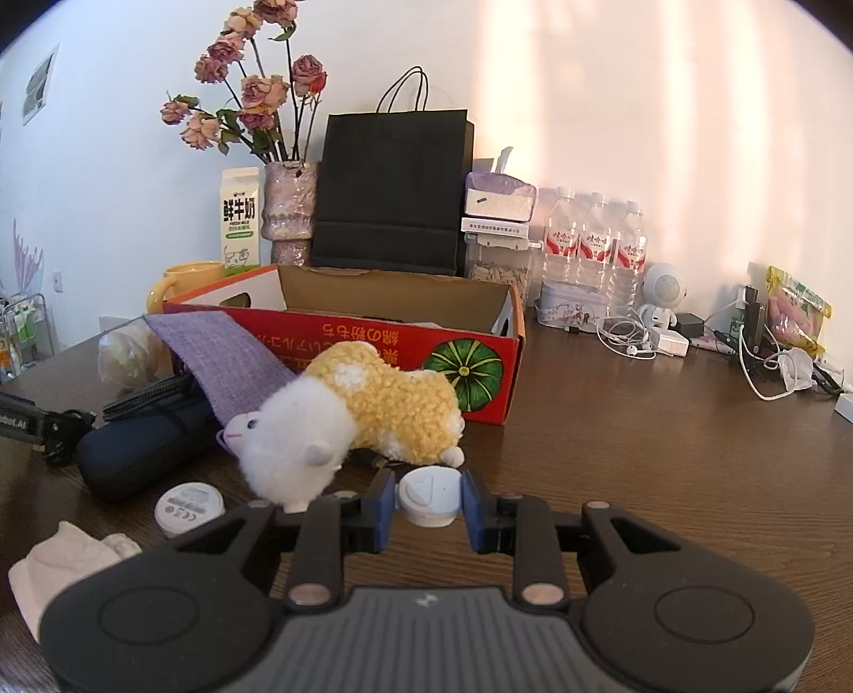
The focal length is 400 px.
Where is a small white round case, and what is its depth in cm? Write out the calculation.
Pixel: (431, 493)
Opposite edges: (428, 528), (429, 466)
Span in pixels = √((429 − 428)² + (528 − 466)²) = 62 px
Physical span ≈ 2.1 cm
Depth = focal length × physical span / span in pixels = 400 × 2.1 / 62 = 13.5 cm
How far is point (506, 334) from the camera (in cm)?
37.2
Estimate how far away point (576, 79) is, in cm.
52.8
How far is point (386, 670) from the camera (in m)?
0.041
